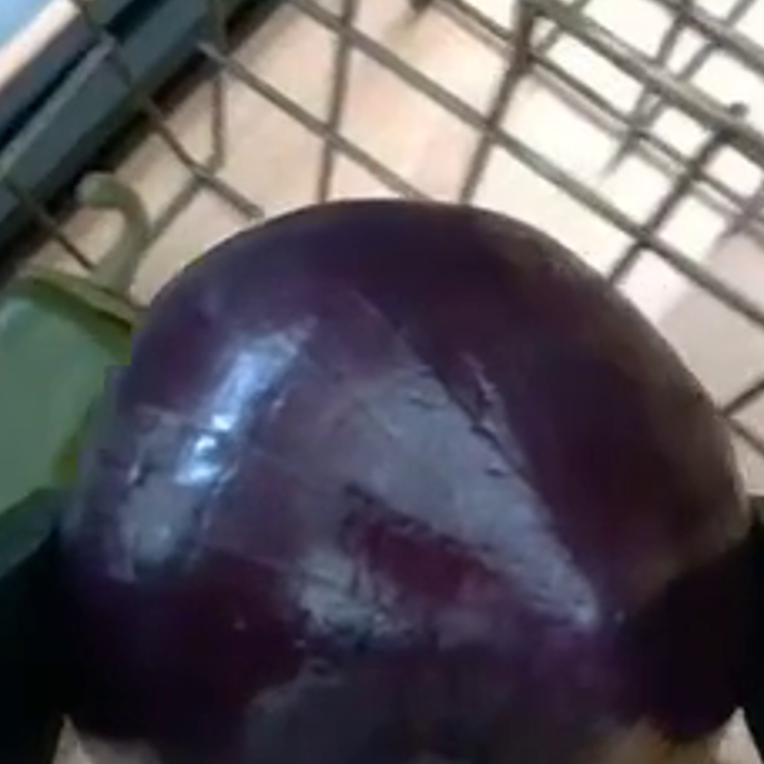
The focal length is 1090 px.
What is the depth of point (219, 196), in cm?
21.7
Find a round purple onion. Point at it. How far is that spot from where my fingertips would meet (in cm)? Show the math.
Where the fingertips would meet: pixel (401, 552), depth ≈ 11.0 cm
Round purple onion: pixel (407, 571), depth ≈ 8.1 cm
Ahead = object depth - fingertip depth = 8.1 - 11.0 = -2.9 cm
Right of the fingertips ≈ -0.2 cm
Down from the fingertips ≈ -0.3 cm
Straight-line distance = √(ahead² + right² + down²) = √((-2.9)² + (-0.2)² + (-0.3)²) = 2.9 cm
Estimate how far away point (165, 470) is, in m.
0.087
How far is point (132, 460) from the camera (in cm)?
9.0
